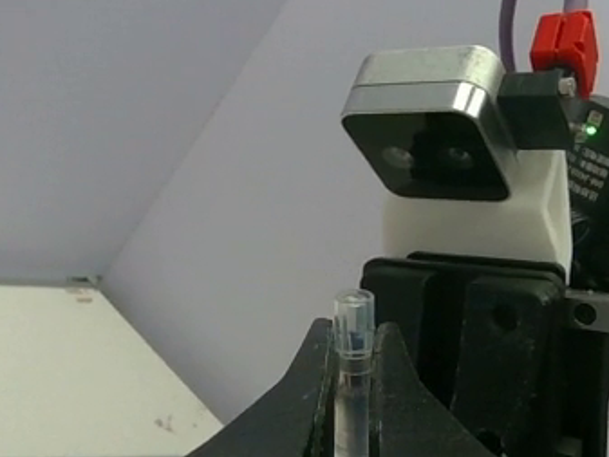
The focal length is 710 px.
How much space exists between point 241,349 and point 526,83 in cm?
83.6

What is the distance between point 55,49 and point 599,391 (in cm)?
72.6

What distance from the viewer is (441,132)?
17.8cm

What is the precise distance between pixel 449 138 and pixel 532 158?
2.7 centimetres

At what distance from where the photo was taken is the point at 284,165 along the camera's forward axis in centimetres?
97.7

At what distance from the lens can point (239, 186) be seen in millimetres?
1006

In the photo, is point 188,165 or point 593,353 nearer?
point 593,353

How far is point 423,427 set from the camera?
9.1 cm

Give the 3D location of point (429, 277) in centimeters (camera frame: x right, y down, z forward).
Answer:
(3.3, 1.3, 18.6)

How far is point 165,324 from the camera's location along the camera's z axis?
3.381ft

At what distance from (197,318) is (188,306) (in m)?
0.024

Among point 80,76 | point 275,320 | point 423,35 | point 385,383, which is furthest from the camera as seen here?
point 275,320

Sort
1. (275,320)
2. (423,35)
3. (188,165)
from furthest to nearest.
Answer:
1. (188,165)
2. (275,320)
3. (423,35)

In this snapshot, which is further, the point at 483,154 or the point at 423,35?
the point at 423,35

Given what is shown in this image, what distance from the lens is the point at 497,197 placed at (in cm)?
19.1

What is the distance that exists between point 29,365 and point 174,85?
0.386m

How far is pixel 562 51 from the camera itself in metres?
0.179

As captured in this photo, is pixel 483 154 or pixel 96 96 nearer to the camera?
pixel 483 154

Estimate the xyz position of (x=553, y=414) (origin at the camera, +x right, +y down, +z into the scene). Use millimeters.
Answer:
(65, 49, 176)

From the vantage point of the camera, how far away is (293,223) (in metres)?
0.960

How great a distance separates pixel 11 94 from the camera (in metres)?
0.781

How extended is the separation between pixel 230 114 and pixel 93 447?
496 millimetres

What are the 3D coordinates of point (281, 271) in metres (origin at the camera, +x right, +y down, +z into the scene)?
(-0.029, 0.059, 0.959)
